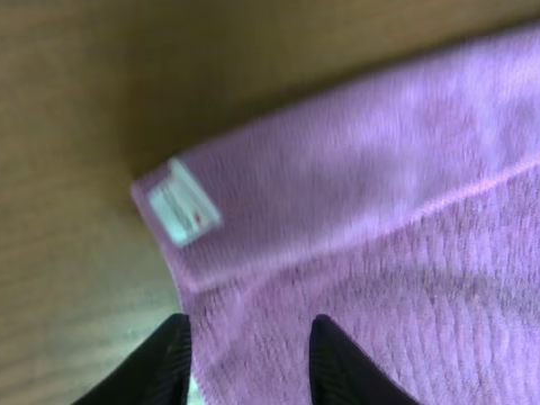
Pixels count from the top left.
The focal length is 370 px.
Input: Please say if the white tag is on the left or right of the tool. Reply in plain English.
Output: To grasp the white tag, the jaws have to slide left.
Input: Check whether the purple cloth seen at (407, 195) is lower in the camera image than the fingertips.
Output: No.
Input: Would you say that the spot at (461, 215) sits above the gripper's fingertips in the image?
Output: Yes.
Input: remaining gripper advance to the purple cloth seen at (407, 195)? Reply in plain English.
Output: The along-axis distance from the fingertips to the purple cloth works out to 8.2 centimetres.
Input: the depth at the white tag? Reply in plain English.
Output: The white tag is at a depth of 15.4 centimetres.
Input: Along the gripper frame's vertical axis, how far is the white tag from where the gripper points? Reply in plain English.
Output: Relative to where the jaws point in the wrist view, the white tag is 0.3 centimetres up.
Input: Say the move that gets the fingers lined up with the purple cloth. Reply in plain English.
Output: For a straight-on approach to the purple cloth, shift the end effector 7.5 centimetres to the right and 0.2 centimetres up.
